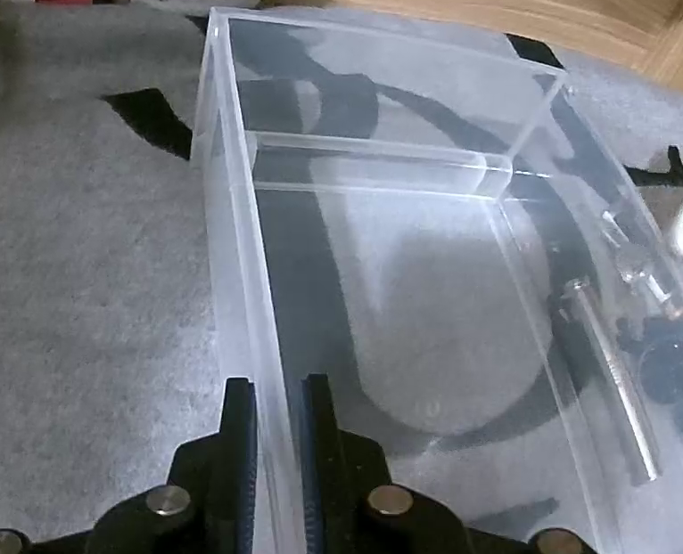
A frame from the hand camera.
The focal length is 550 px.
Operator: How much distance lies between the spot at pixel 415,451 and the spot at pixel 504,215, point to point?
[A] 9.8 inches
[B] 3.0 inches
[C] 5.4 inches
[D] 1.6 inches
Robot: [C]
Operator: How far does the spot at pixel 158,67 lie from the point of view of this shot?
[A] 14.7 inches
[B] 22.4 inches
[C] 9.7 inches
[D] 34.0 inches
Robot: [C]
Operator: the depth at the spot at pixel 449,181?
[A] 18.5 inches
[B] 10.4 inches
Robot: [B]
